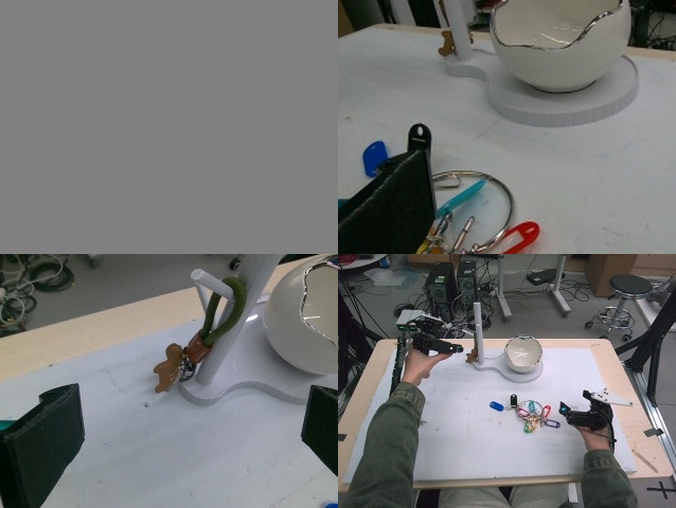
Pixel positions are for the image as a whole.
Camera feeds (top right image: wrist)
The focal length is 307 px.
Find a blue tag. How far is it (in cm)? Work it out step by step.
Location: (375, 155)
Endpoints: (365, 171), (384, 143)
Size in the image = sqrt((384 - 365)**2 + (171 - 143)**2) = 34 px
Actual size ~ 3.0 cm
Distance = focal length * actual size / size in the image = 307 * 3.0 / 34 = 27.1 cm
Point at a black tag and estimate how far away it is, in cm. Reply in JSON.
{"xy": [419, 136], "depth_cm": 23.7}
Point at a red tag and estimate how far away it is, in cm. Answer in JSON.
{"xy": [509, 251], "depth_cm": 17.5}
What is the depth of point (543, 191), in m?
0.223
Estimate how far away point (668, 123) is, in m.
0.273
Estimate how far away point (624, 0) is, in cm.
26.2
